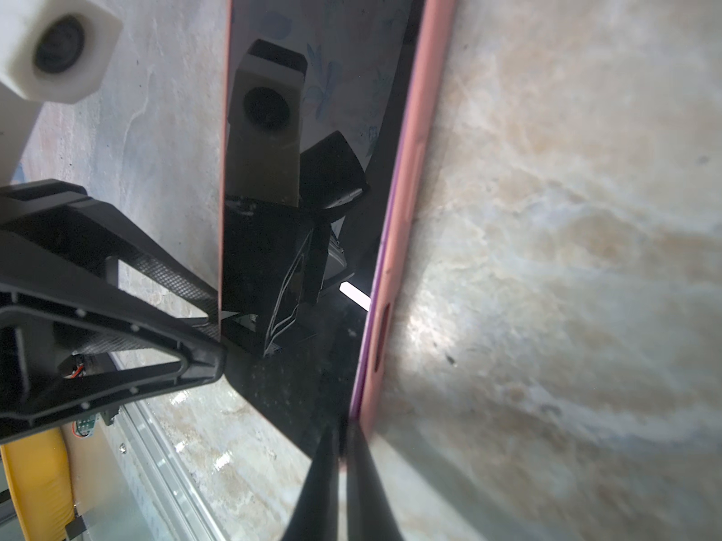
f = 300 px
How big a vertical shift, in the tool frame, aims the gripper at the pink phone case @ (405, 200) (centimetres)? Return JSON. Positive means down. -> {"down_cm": -6.8}
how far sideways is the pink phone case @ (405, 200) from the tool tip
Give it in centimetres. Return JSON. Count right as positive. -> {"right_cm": 1.8}
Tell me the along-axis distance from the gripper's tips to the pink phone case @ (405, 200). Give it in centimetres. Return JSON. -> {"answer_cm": 1.6}
